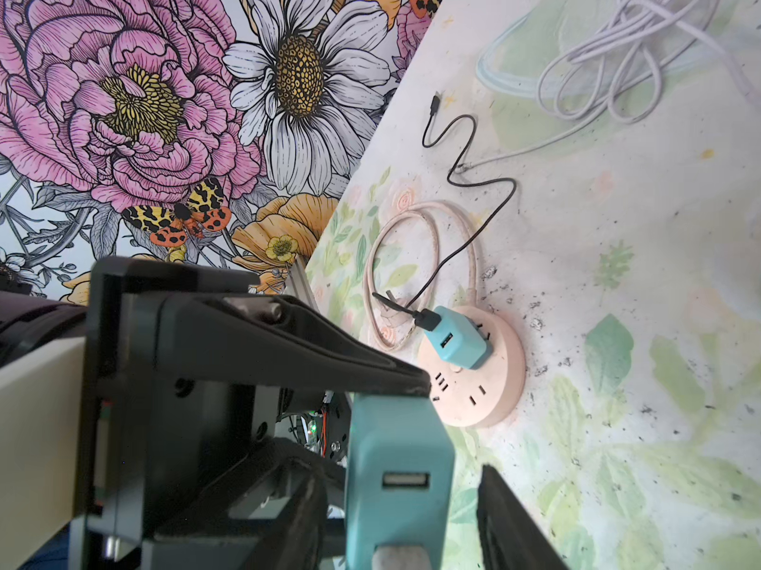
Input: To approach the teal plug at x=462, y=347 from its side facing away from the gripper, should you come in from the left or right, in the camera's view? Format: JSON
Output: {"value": "right"}
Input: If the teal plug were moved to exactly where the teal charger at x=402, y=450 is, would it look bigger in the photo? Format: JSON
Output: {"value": "yes"}
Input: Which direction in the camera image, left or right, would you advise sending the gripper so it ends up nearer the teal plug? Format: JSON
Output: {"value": "right"}
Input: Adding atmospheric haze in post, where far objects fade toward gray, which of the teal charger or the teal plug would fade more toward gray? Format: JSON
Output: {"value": "the teal plug"}
